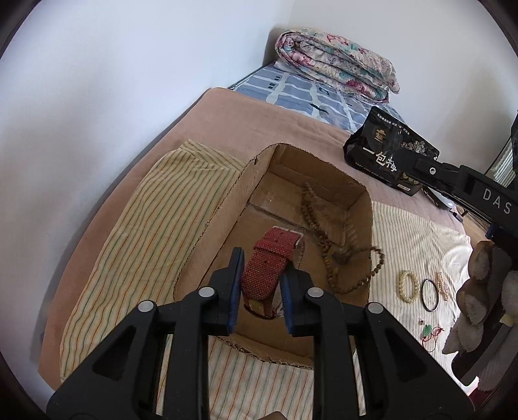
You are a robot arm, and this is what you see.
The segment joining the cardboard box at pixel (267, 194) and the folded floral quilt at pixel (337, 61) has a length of 1.002 m.
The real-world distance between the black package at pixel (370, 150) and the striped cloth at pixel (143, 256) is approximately 0.458 m.
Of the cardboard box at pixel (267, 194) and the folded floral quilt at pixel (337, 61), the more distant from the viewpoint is the folded floral quilt.
